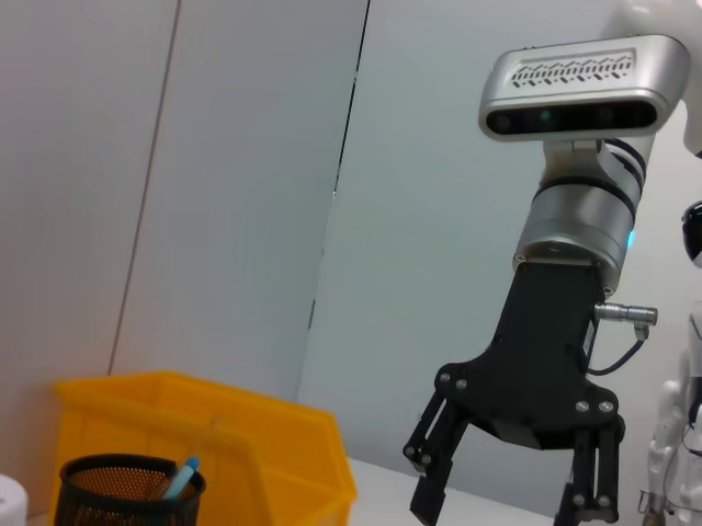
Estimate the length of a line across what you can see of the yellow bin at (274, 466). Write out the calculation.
Physical size ≈ 24.7 cm
Opposite edges: (61, 417), (355, 492)
Size in the image = √((355 - 61)² + (492 - 417)²) = 303 px
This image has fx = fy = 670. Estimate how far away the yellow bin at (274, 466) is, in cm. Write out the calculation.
Distance from the camera = focal length × physical size / size in the image = 670 × 24.7 / 303 = 54.6 cm
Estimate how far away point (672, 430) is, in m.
2.14
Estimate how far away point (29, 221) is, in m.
0.50
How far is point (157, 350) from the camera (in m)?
0.67
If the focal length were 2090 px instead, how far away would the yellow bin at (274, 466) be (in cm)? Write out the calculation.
Distance from the camera = focal length × physical size / size in the image = 2090 × 24.7 / 303 = 170.4 cm
